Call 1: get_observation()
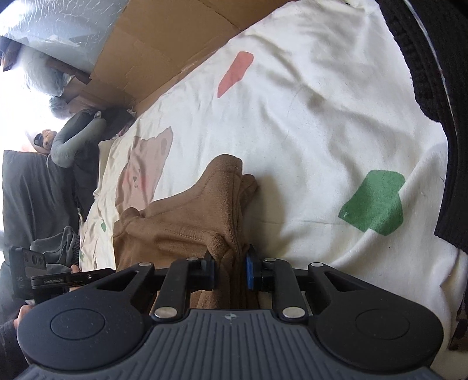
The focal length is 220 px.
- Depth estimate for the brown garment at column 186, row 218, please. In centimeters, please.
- 16 cm
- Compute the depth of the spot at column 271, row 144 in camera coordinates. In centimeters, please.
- 17 cm
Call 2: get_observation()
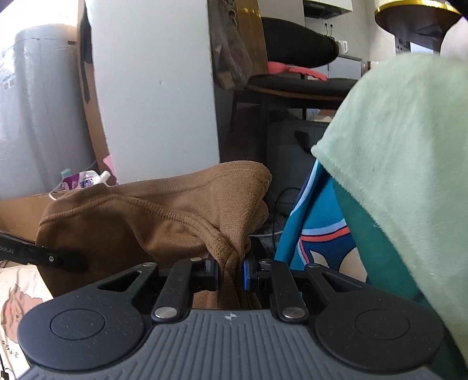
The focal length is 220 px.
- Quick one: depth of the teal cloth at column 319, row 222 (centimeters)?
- 22 cm
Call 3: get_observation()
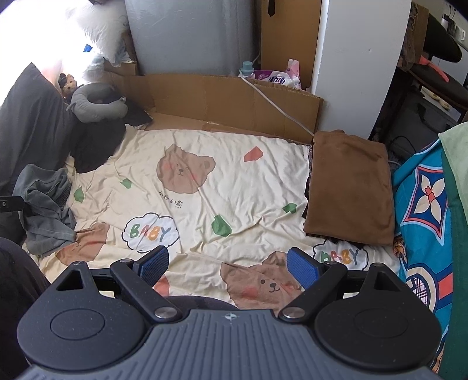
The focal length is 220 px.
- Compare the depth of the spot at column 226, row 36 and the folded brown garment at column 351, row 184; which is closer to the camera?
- The folded brown garment at column 351, row 184
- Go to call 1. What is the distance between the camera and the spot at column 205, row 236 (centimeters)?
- 13 cm
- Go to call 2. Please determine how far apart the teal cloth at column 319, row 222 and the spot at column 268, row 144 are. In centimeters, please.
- 41 cm
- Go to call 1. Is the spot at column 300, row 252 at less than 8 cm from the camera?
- No
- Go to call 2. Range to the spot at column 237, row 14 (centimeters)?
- 34 cm
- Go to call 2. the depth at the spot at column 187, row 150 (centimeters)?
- 42 cm
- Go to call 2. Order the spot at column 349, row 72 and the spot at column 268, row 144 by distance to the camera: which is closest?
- The spot at column 268, row 144
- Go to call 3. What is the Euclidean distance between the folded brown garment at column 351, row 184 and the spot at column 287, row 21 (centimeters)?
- 72 cm
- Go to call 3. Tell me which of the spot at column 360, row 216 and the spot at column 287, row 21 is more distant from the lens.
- The spot at column 287, row 21
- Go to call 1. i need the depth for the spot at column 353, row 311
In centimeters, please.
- 5 cm
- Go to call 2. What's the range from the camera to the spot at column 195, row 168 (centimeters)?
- 44 cm
